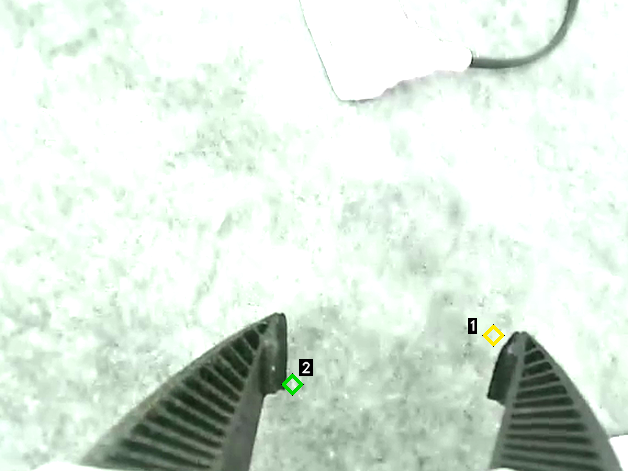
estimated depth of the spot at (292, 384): 6.0in
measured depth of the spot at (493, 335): 7.1in
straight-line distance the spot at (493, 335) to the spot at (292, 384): 3.1in
